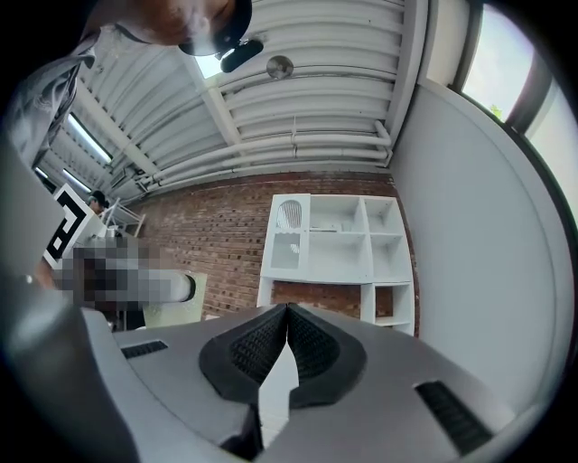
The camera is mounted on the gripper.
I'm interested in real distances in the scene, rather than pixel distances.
The distance from point 257,249 to point 234,262 is one foot.
The straight-line distance between point 271,212 and point 351,212 is two feet.
Point 250,158 lies at roughly five feet from the camera.
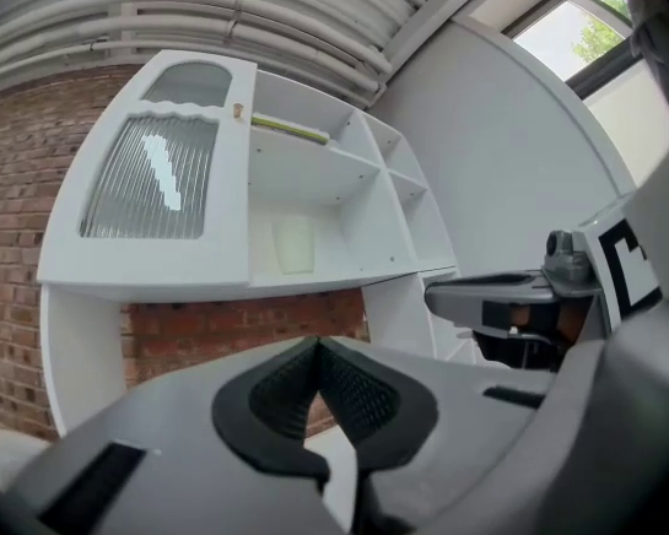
The distance from point 406,322 to point 224,125 is two feet.
Point 257,147 lies at roughly one foot from the camera.
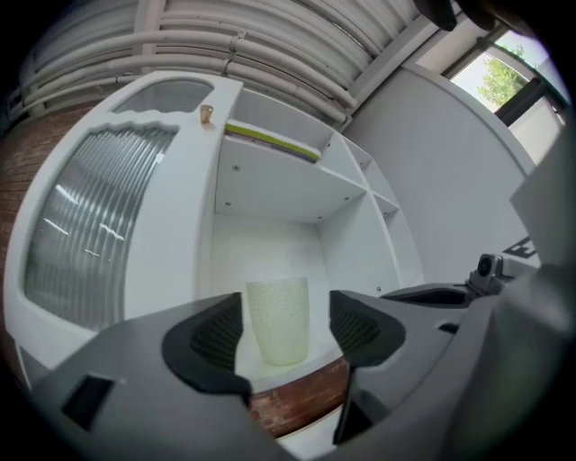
The distance from point 404,179 to point 338,211 is two feet.
Point 404,179 lies at roughly two feet from the camera.
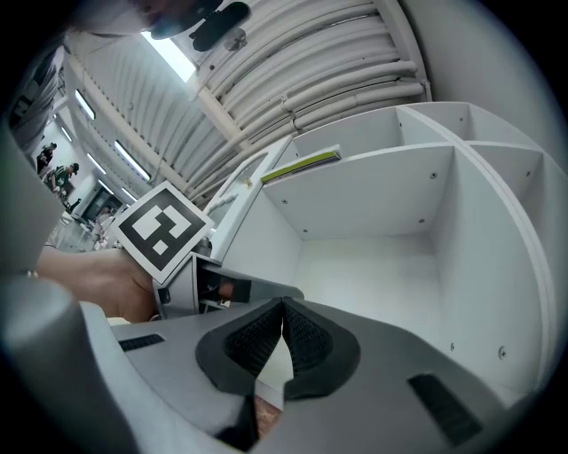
The distance from point 379,291 to point 366,325 is one foot.
Point 264,175 lies at roughly one foot from the camera.
